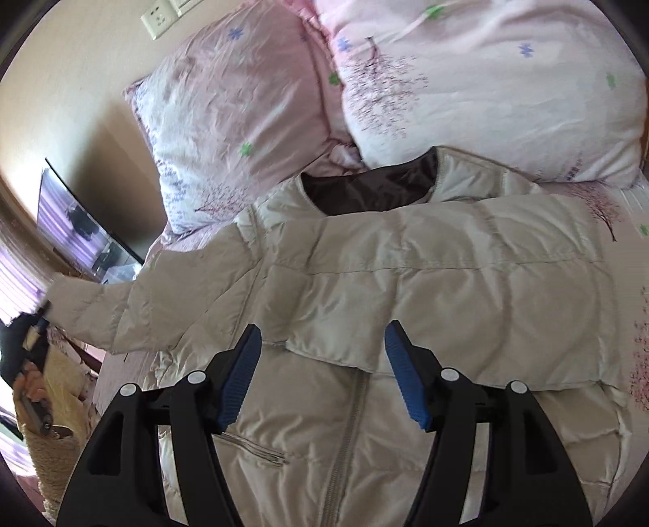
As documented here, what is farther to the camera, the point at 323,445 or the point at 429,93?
the point at 429,93

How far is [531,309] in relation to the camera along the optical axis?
0.435ft

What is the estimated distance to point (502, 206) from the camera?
0.195 metres

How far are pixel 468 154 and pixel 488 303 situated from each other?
19.0 cm

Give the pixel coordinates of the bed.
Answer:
[632, 211]

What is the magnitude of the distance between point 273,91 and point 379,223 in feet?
0.833

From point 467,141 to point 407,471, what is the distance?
323mm

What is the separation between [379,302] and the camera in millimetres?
196

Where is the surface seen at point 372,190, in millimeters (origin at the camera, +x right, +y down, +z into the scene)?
(65, -97, 313)

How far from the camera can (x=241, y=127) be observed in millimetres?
330

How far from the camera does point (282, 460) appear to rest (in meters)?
0.145

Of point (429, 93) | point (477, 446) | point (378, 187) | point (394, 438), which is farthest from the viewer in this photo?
point (378, 187)

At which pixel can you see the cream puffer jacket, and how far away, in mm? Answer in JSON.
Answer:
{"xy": [405, 283], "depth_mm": 194}

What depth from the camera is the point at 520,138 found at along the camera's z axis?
188 millimetres

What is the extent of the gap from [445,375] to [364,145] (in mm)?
329

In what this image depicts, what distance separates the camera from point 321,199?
340 mm

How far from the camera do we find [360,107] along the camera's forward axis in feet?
0.932

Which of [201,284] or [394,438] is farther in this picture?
[201,284]

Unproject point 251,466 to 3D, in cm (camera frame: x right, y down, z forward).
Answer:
(-6.0, 16.8, 15.2)
